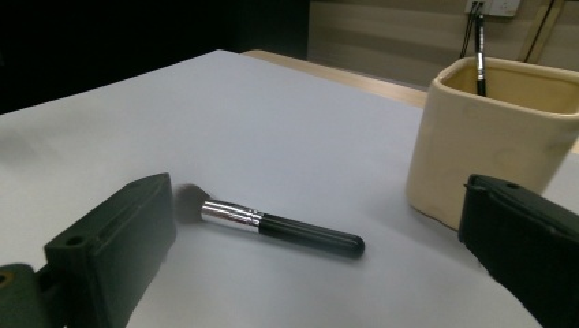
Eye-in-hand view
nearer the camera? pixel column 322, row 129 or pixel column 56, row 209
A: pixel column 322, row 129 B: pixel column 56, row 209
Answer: B
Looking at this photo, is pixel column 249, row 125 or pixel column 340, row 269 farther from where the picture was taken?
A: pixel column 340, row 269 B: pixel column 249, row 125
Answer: B
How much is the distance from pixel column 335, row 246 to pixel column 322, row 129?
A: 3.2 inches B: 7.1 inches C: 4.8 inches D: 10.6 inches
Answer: B
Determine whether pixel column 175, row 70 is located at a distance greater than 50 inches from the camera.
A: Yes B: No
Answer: B
